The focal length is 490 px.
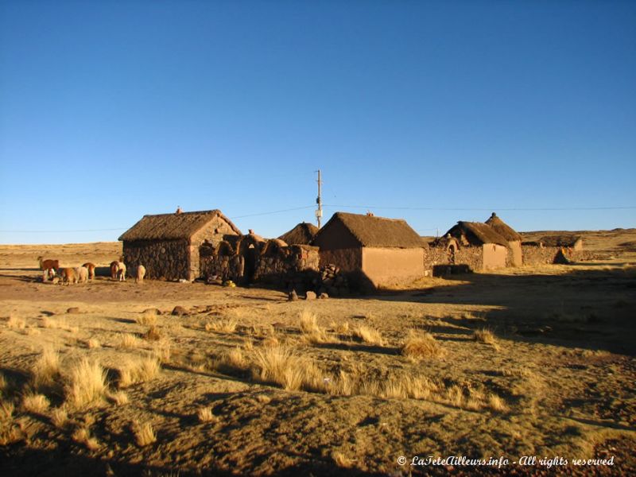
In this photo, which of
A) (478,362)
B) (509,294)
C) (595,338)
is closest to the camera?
(478,362)

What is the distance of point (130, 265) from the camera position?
33.4 m

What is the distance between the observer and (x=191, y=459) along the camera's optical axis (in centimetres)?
548

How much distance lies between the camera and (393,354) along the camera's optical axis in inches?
394

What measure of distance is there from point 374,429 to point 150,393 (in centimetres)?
386

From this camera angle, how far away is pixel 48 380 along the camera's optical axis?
8.51 m

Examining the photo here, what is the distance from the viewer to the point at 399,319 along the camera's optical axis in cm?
1470

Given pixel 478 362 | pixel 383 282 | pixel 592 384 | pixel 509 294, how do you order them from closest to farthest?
pixel 592 384, pixel 478 362, pixel 509 294, pixel 383 282

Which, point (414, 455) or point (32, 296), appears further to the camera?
point (32, 296)

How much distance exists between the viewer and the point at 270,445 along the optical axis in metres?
5.50

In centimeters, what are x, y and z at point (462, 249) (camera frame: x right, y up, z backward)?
(1083, -81, -3656)

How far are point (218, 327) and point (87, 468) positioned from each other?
24.9ft

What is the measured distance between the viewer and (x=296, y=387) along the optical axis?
7504 mm

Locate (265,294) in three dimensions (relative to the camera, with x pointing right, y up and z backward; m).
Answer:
(-2.55, -2.74, -23.86)

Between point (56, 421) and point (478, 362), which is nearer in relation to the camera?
point (56, 421)

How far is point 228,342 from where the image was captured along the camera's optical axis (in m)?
11.6

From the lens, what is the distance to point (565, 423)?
18.3 ft

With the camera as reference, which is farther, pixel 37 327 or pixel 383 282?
pixel 383 282

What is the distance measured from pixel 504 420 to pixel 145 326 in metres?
10.7

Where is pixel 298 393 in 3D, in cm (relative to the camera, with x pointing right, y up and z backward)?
(-28, -220, -691)

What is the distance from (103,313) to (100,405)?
397 inches

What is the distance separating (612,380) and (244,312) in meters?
11.6

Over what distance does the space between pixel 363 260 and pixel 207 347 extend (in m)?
15.3
